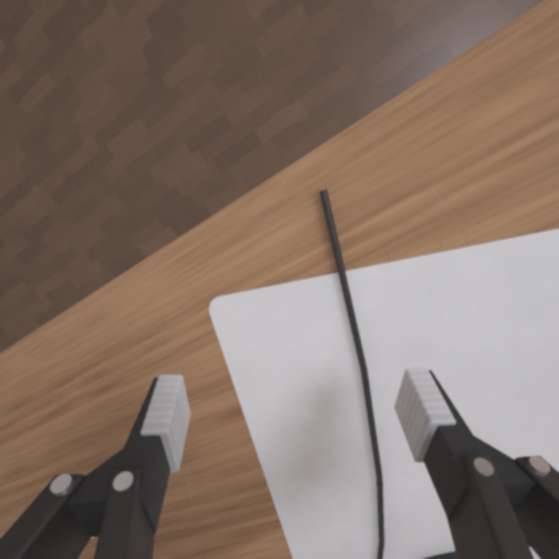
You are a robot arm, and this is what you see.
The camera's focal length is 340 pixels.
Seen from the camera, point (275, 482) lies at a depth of 20.8 centimeters.
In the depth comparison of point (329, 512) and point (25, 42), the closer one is point (329, 512).
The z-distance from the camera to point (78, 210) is 98.7 centimeters.
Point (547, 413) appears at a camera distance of 15.9 centimeters.
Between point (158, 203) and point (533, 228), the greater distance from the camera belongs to point (158, 203).
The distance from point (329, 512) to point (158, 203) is 87.6 centimeters.
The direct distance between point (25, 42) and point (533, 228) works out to 120.2 centimeters.
